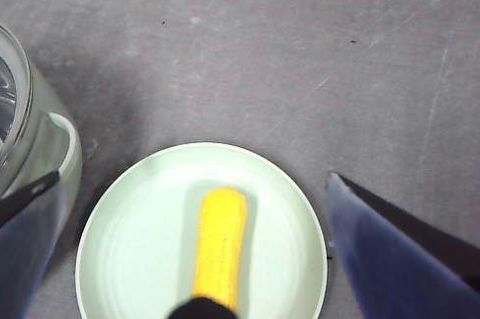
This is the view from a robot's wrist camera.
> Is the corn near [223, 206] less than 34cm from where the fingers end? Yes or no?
Yes.
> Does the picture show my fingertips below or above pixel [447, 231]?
Above.
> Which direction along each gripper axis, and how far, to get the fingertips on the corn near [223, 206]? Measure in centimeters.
Right by 2.4cm; down by 14.3cm; forward by 19.1cm.
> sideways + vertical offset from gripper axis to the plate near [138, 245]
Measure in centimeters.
Left by 4.9cm; down by 19.0cm.
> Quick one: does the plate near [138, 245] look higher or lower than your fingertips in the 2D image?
Lower.
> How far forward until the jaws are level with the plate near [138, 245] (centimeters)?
20.0cm.
